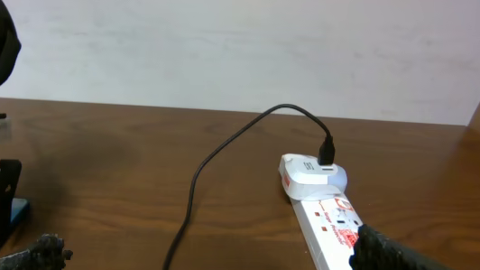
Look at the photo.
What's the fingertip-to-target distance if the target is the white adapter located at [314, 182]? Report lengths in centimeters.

Approx. 27.9 cm.

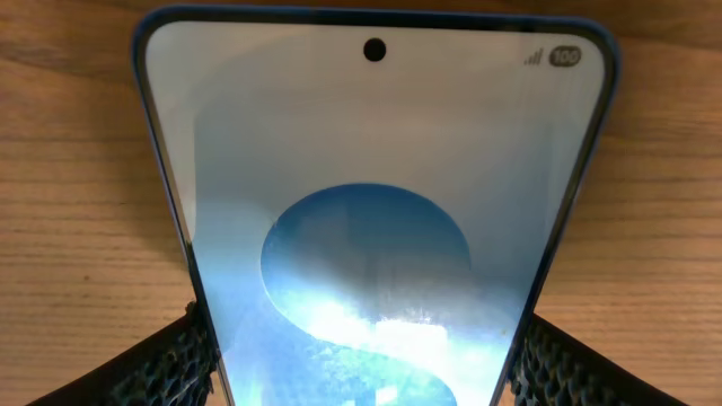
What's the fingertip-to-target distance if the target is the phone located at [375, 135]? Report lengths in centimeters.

Approx. 5.3 cm.

